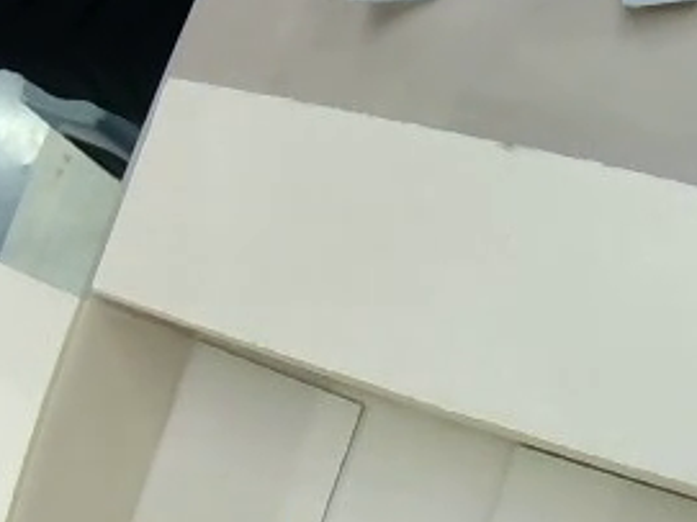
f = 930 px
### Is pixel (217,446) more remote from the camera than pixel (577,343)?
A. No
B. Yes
B

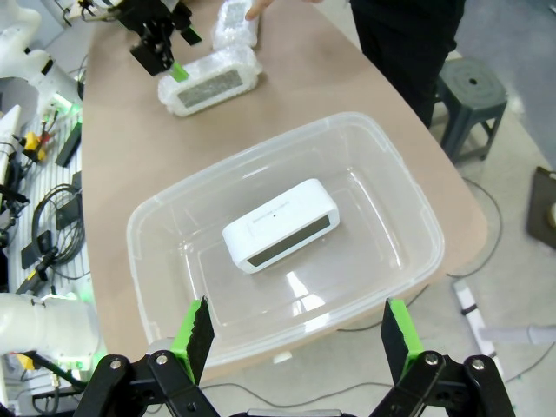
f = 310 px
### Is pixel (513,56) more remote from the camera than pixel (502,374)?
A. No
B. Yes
B

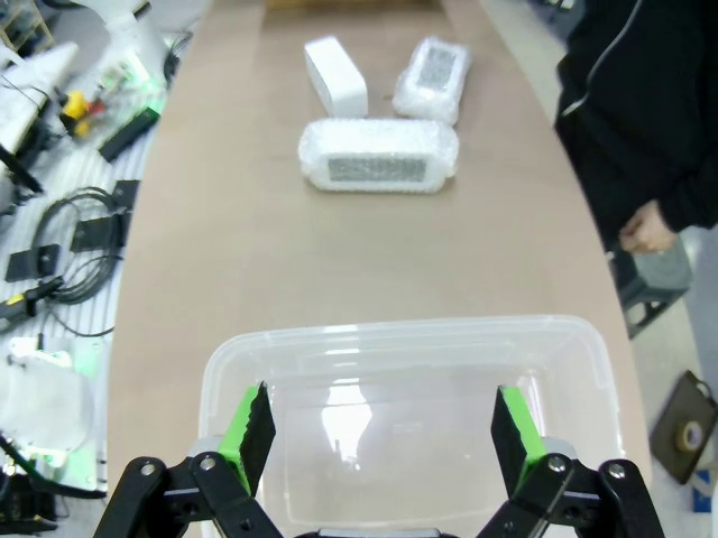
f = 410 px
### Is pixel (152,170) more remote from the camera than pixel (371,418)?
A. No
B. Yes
B

